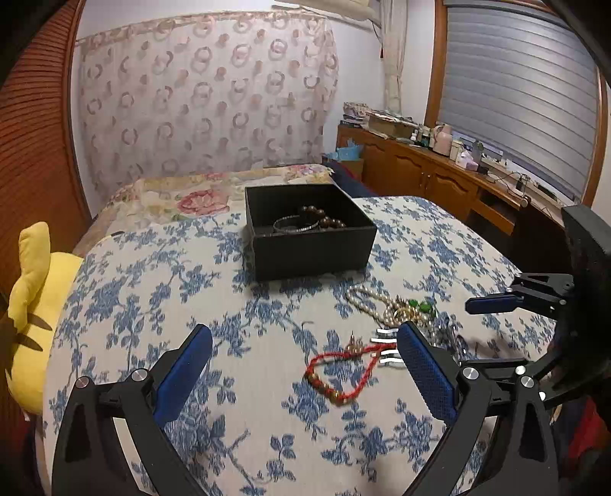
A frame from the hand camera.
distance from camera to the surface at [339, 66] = 166.6 centimetres
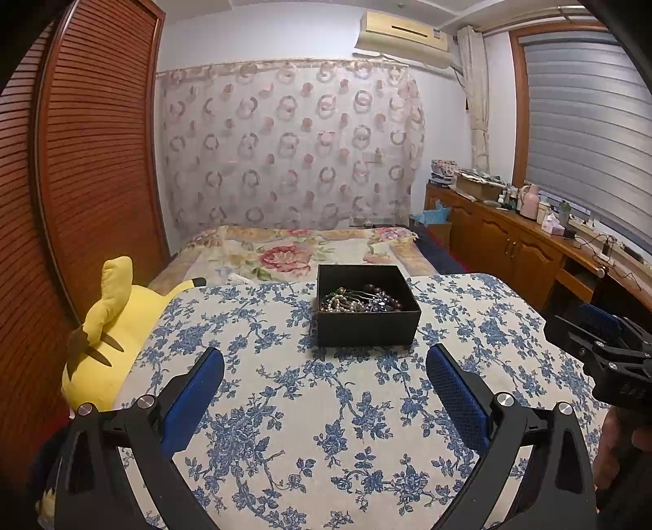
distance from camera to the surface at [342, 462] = 18.1 centimetres
